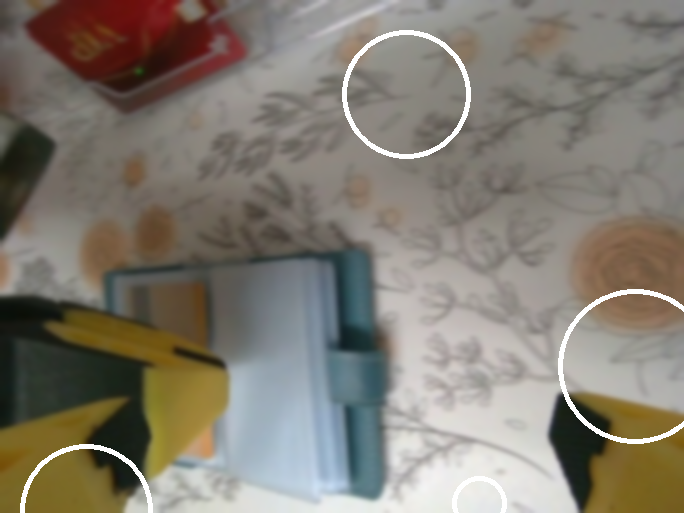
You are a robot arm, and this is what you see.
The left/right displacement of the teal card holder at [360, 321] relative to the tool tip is 0.6 centimeters right.
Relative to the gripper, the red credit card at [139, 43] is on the left.
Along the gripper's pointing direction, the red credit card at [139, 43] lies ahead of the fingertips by 14.5 centimeters.
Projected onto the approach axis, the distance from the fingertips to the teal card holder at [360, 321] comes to 7.7 centimeters.
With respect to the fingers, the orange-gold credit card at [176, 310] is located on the left.
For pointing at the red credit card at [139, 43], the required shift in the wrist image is up.
